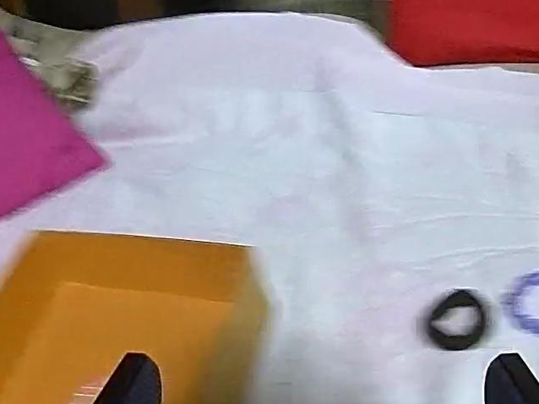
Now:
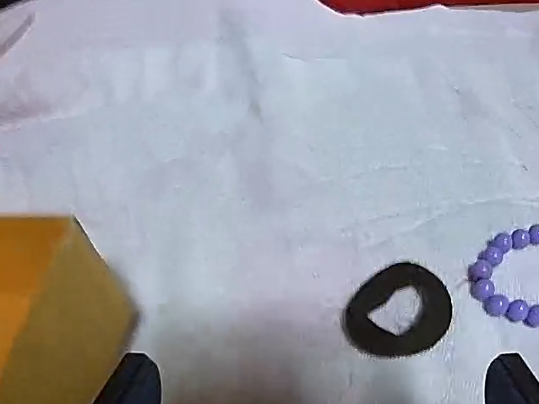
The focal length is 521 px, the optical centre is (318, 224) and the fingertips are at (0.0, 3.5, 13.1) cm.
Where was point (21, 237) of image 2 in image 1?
[192, 256]
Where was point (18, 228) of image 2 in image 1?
[189, 249]
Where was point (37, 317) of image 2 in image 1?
[227, 325]
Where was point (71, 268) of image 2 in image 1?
[249, 287]
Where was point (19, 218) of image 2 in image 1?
[189, 242]
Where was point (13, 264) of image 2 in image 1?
[181, 276]
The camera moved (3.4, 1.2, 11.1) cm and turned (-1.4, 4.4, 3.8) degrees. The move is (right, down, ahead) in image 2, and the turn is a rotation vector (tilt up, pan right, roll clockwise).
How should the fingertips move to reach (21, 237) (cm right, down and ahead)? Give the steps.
Same point in image 1: (192, 256)
Lens distortion: too large to triangulate
Depth by eye ~ 20.8 cm
Right of the camera ~ -13.4 cm
Down from the camera ~ 0.6 cm
Offset = (right, down, depth) - fingertips = (-13.4, 0.6, 20.8) - (0.0, 3.5, 13.1) = (-13.4, -2.9, 7.7) cm
Is that point where the fingertips would close? no
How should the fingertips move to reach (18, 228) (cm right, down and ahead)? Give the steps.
Same point in image 1: (189, 249)
Lens distortion: too large to triangulate
Depth by eye ~ 20.4 cm
Right of the camera ~ -13.3 cm
Down from the camera ~ 0.2 cm
Offset = (right, down, depth) - fingertips = (-13.3, 0.2, 20.4) - (0.0, 3.5, 13.1) = (-13.3, -3.3, 7.3) cm
Is that point where the fingertips would close? no
